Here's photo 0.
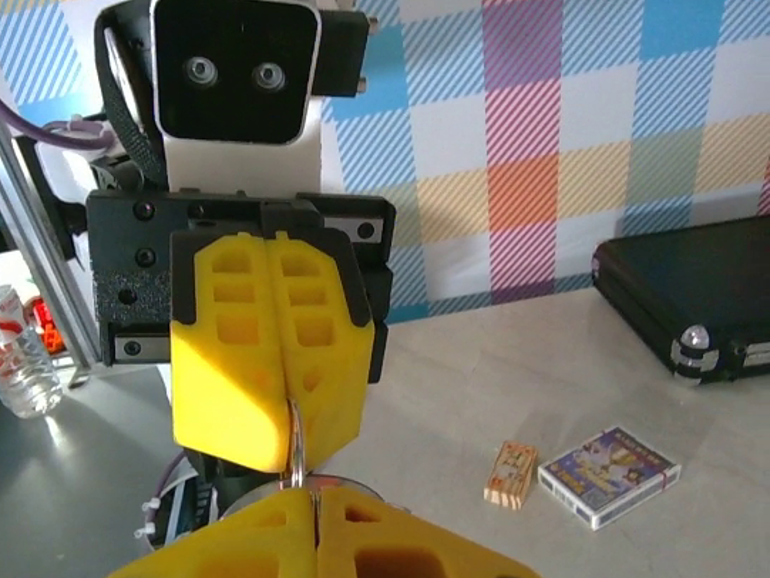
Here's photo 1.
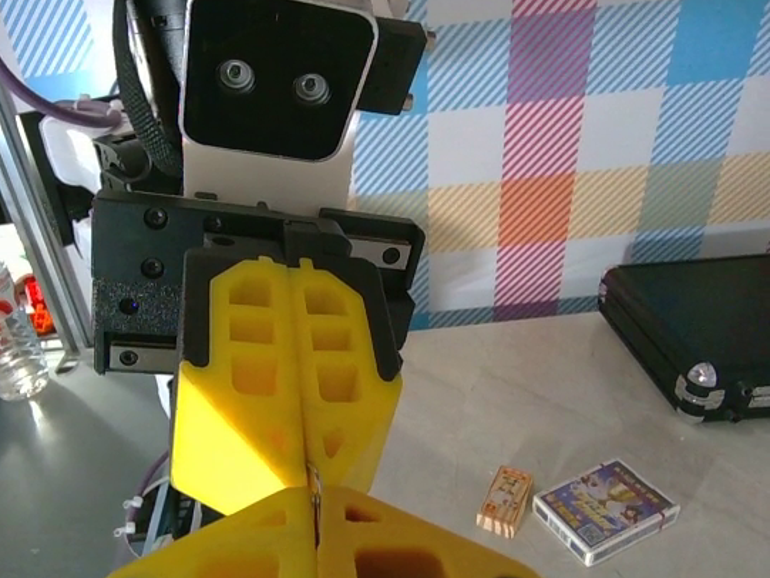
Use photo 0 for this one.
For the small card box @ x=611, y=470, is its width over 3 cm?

yep

